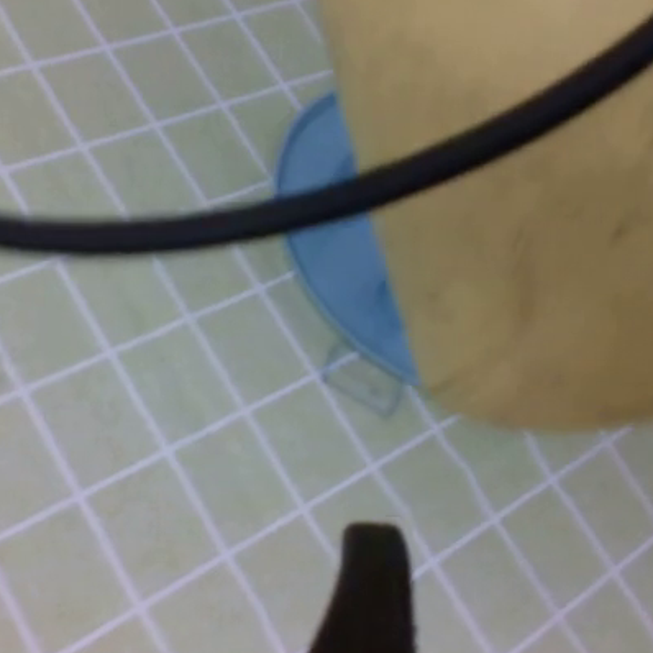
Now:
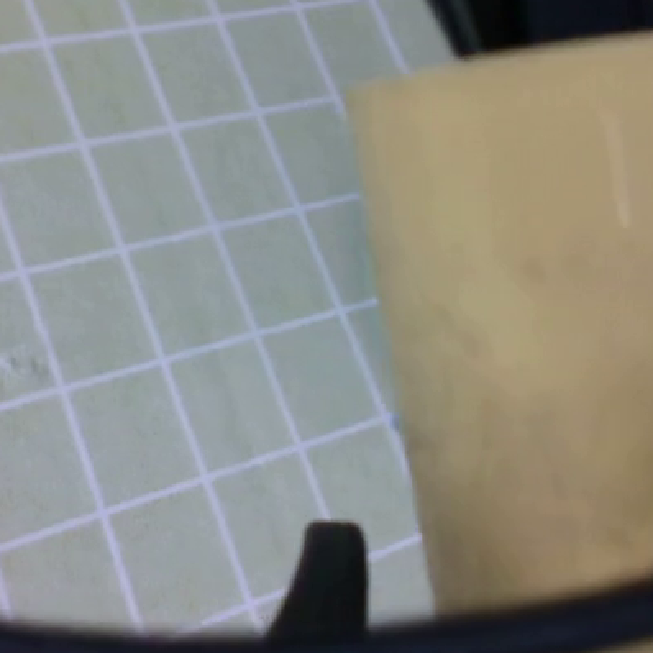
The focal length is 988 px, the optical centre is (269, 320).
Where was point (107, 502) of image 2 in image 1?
[82, 485]
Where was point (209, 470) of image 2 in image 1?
[169, 442]
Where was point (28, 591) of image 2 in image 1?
[24, 575]
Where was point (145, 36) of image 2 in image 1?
[40, 69]
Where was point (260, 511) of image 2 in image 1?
[221, 472]
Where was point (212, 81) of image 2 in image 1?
[108, 101]
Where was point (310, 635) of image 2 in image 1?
on the gripper
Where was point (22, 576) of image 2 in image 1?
[16, 563]
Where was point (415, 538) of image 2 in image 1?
[361, 476]
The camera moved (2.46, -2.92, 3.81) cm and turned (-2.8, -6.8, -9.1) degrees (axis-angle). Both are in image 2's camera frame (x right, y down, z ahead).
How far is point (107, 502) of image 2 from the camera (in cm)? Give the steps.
Same point in image 1: (82, 485)
Lens distortion: small
Corrected for the turn = (82, 485) rotated by (2.8, 6.8, 9.1) degrees = (182, 412)
Parallax in y = 412 - 502 = -90 px
Pixels from centre = 412 - 320 = 92 px
Depth = (focal length * move down - pixels from centre * move ahead) / parallax = (988 * (-2.92) - 92 * 3.81) / (-90) = (-2884.96 - 350.52) / (-90) = -3235.48 / (-90) = 35.9 cm
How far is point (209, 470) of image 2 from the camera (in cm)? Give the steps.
Same point in image 1: (169, 442)
Lens distortion: small
Corrected for the turn = (169, 442) rotated by (2.8, 6.8, 9.1) degrees = (272, 385)
Parallax in y = 385 - 470 = -85 px
Pixels from centre = 385 - 320 = 65 px
Depth = (focal length * move down - pixels from centre * move ahead) / parallax = (988 * (-2.92) - 65 * 3.81) / (-85) = (-2884.96 - 247.65) / (-85) = -3132.61 / (-85) = 36.9 cm
